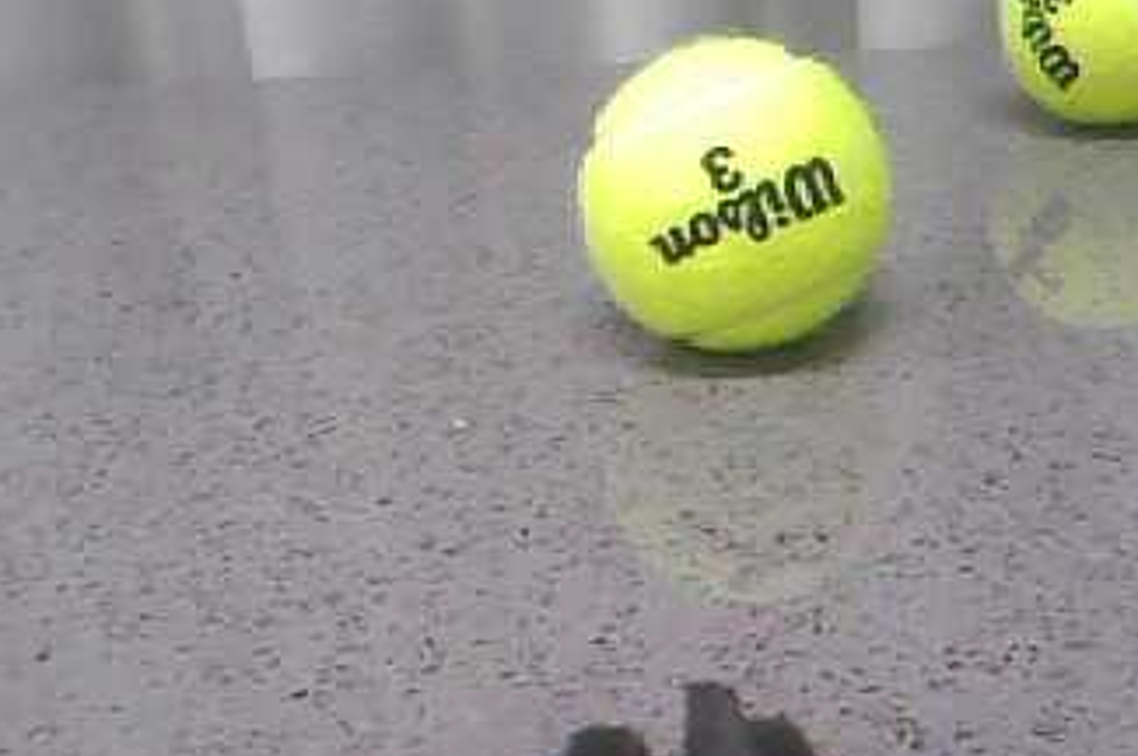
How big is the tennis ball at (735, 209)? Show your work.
Real span: about 6.3 cm
Edges: (735, 36), (735, 348)
Span in pixels = 348 - 36 = 312 px
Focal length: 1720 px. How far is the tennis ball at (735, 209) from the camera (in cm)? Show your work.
Depth = focal length * real span / span in pixels = 1720 * 6.3 / 312 = 34.7 cm
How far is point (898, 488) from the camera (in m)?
0.315
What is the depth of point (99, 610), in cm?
29.0
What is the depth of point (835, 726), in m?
0.250
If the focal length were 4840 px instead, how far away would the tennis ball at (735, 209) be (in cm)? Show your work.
Depth = focal length * real span / span in pixels = 4840 * 6.3 / 312 = 97.7 cm
